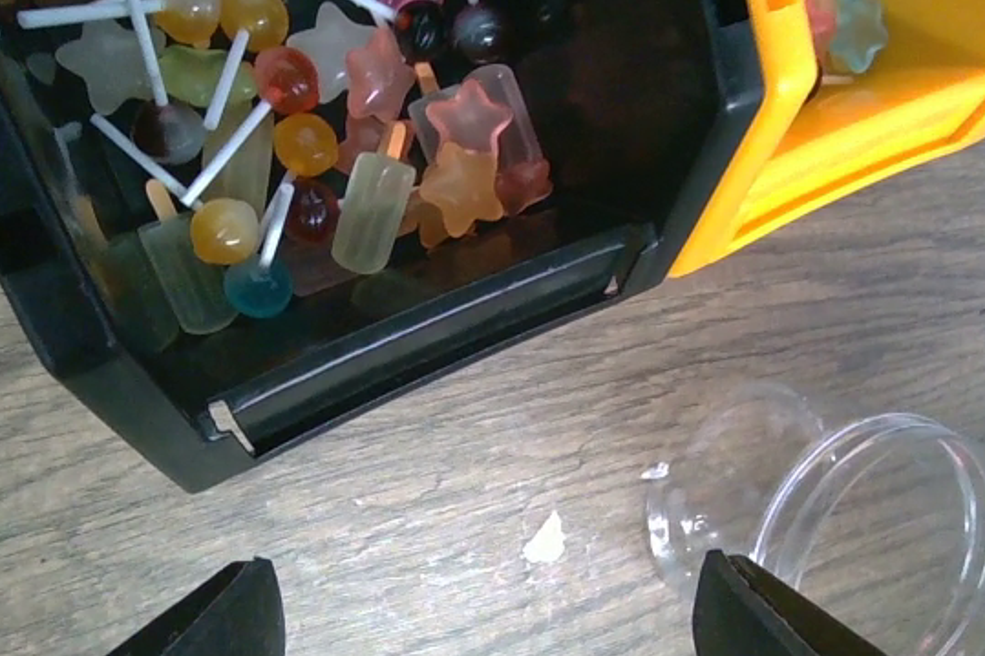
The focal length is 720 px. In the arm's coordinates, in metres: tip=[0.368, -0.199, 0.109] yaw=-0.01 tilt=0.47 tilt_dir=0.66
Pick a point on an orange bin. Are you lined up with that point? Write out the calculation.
Orange bin: at (973, 11)
Where the gripper would land: (347, 421)
Gap right in the image ≈ 0.164 m
Gap up in the image ≈ 0.106 m
Image right, in the arm's axes = (cos(yaw), sin(yaw)) = (cos(-0.01), sin(-0.01)) = (1.000, -0.010)
Image up, in the arm's axes = (-sin(yaw), cos(yaw)) = (0.010, 1.000)
Move = gap right × image right + gap up × image up = 0.164 × (1.000, -0.010) + 0.106 × (0.010, 1.000) = (0.165, 0.104) m
Goal = tip + move = (0.368, -0.199) + (0.165, 0.104) = (0.533, -0.095) m
Length of the move = √(0.165² + 0.104²) = 0.195 m
Lined up (within 0.02 m)? 0.195 ≥ 0.02, so no
